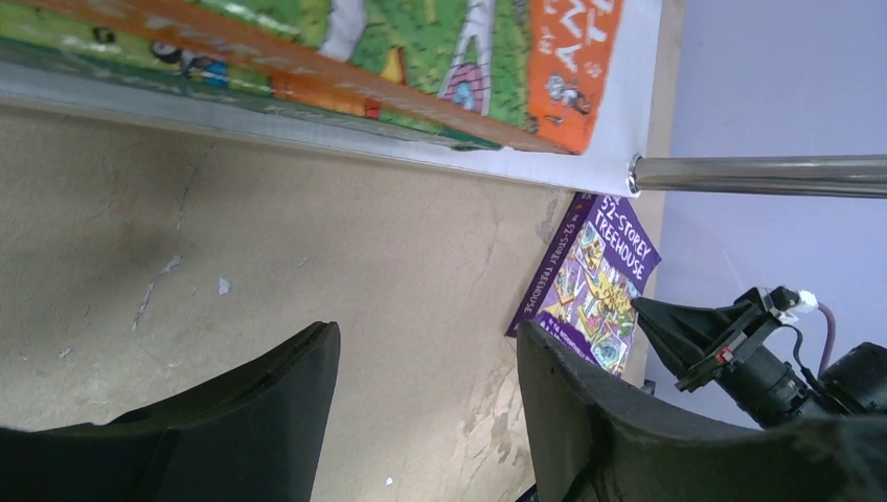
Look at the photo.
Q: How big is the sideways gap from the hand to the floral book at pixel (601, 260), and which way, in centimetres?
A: 14.8cm to the right or so.
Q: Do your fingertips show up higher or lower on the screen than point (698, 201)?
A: The fingertips are lower in the picture.
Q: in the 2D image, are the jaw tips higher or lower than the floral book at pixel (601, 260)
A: The jaw tips are lower in the 2D image.
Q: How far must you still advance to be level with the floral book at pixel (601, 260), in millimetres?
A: It's 195mm.
